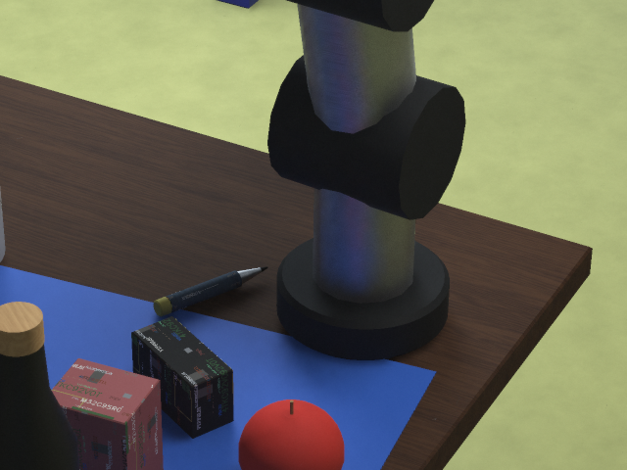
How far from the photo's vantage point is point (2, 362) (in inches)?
48.04

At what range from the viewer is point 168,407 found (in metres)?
1.508

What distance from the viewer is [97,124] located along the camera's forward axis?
6.058ft

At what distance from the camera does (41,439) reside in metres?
1.242

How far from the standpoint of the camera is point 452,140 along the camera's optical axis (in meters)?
1.532

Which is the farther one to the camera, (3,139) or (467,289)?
(3,139)

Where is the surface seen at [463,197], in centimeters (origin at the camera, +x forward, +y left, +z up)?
(306.4, -21.5, 5.4)

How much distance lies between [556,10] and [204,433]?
7.102 feet

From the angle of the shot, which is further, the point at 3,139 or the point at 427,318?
the point at 3,139

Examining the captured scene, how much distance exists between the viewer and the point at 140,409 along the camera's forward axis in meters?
1.389

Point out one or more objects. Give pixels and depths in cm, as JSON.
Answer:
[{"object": "marker", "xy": [204, 291], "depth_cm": 162.1}]

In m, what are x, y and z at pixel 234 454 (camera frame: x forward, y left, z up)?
(1.478, 0.054, -0.152)

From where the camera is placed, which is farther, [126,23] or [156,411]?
[126,23]

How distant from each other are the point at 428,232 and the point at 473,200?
1353mm

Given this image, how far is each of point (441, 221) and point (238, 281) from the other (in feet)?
0.621

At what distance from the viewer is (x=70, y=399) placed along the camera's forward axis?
1390 mm

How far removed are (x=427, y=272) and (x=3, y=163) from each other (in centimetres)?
40.4

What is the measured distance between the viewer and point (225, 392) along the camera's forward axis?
1.488 metres
